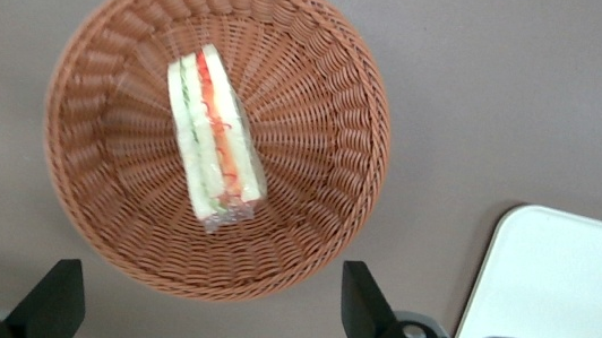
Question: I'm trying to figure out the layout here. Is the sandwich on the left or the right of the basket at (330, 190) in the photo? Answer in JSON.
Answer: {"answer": "left"}

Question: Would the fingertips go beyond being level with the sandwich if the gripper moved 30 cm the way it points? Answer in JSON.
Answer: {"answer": true}

